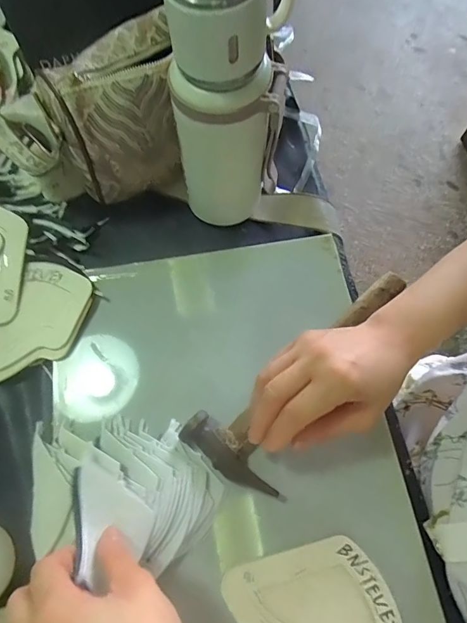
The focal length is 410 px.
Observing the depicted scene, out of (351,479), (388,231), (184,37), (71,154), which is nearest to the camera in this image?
(184,37)

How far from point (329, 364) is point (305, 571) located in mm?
167

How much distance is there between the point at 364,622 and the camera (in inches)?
11.87

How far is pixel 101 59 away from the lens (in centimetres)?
36.7

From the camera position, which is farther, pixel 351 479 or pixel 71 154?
pixel 71 154

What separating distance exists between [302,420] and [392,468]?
0.122 meters

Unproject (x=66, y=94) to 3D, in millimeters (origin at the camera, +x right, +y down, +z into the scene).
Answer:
(-142, -184, 346)

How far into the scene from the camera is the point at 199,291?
1.370ft

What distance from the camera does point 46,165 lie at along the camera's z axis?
387 mm

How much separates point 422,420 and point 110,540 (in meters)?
0.318

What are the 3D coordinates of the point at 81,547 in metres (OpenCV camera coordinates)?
(-0.102, 0.158, 0.270)

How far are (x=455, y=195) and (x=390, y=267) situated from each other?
402 millimetres

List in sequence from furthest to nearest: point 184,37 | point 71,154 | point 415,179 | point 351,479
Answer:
point 415,179
point 71,154
point 351,479
point 184,37

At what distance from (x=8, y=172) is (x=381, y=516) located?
0.514m

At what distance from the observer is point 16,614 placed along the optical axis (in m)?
0.233

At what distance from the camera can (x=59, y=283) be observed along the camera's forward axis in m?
0.399

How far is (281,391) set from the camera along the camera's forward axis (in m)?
0.291

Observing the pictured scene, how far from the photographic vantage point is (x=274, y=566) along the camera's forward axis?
31.4cm

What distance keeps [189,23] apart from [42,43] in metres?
0.645

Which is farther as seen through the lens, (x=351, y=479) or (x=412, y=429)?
(x=412, y=429)

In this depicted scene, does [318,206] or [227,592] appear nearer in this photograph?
[227,592]

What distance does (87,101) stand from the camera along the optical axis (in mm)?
353

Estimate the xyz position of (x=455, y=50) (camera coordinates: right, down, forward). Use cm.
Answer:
(102.8, -120.8, 196.3)
